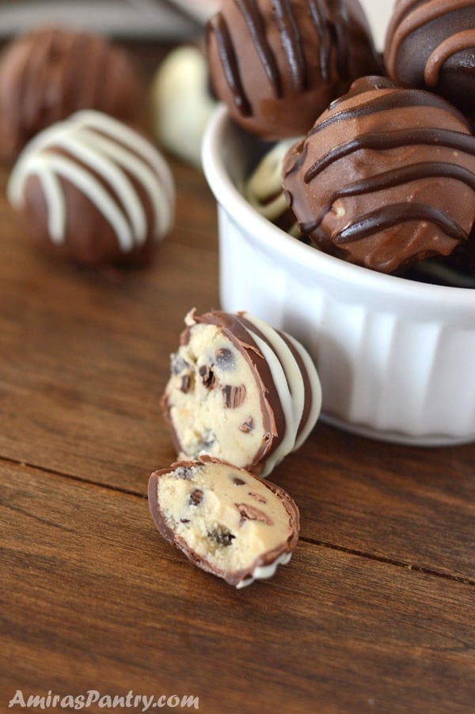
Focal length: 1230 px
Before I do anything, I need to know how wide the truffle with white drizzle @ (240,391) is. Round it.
Approx. 0.03 m.

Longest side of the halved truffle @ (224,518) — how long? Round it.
Approx. 0.03 m.

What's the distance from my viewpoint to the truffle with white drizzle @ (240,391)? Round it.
Approx. 0.22 m.

